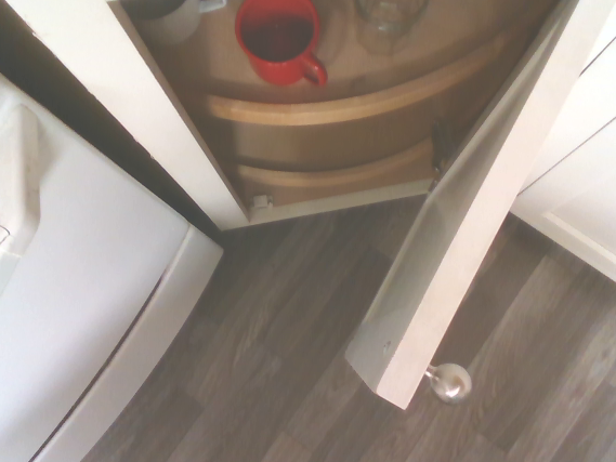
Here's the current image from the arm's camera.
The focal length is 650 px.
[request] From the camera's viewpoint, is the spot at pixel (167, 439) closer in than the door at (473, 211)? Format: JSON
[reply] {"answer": false}
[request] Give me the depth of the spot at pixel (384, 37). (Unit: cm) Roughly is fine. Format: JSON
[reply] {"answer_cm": 72}
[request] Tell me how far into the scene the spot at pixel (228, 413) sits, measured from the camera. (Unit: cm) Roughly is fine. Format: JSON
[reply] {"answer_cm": 114}
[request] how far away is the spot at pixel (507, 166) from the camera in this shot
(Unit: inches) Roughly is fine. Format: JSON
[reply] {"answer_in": 14}
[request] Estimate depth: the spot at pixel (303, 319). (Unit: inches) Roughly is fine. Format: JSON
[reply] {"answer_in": 46}
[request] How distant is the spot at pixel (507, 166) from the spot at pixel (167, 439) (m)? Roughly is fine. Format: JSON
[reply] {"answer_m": 0.94}
